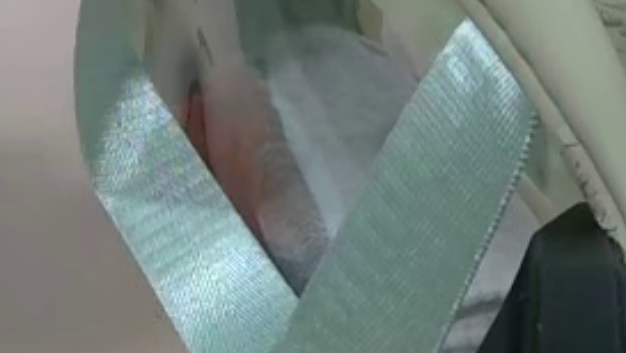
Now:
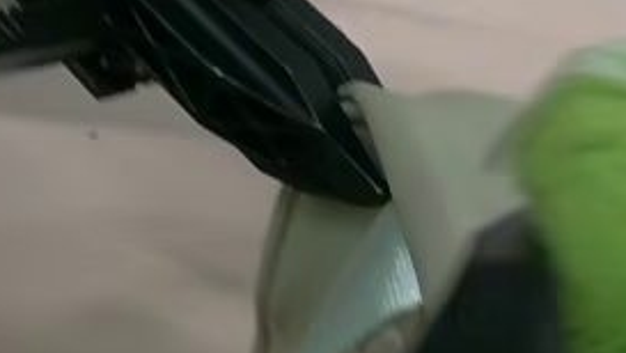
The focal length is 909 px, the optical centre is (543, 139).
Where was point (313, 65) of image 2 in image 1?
moved
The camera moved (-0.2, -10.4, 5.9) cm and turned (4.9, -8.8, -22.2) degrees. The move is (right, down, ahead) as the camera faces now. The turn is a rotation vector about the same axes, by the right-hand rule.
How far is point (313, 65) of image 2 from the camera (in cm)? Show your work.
In image 1: it moved, so can't triangulate
Depth: about 19.1 cm
